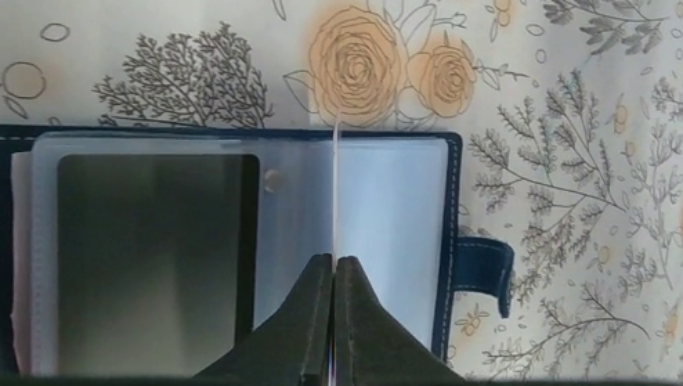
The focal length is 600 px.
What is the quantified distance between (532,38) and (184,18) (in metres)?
0.148

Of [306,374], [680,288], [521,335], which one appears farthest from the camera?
[680,288]

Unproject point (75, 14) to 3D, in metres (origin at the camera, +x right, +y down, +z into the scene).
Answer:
(-0.065, -0.044, 0.145)

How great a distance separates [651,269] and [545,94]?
140 mm

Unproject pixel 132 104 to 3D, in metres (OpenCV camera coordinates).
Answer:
(-0.055, -0.023, 0.156)

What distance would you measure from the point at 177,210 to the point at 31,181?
0.116 feet

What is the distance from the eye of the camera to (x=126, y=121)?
0.156m

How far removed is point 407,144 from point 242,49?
2.70 inches

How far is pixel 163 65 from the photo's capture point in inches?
6.27

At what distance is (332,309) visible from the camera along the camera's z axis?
0.354ft

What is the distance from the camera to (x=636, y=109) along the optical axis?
0.972 ft

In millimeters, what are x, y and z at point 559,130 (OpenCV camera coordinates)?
(96, -28, 262)

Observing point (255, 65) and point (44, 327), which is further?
point (255, 65)

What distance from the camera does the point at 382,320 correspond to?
100 mm

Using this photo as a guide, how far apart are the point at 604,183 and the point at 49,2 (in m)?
0.250

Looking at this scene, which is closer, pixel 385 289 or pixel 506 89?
pixel 385 289

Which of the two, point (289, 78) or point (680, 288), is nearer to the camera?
point (289, 78)

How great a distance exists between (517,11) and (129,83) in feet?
0.512

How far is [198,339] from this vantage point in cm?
16.6

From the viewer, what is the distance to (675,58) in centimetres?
31.2

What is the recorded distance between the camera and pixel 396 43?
204mm

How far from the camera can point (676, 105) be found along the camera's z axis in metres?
0.319

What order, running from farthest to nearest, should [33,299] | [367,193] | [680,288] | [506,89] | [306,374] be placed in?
[680,288]
[506,89]
[367,193]
[33,299]
[306,374]
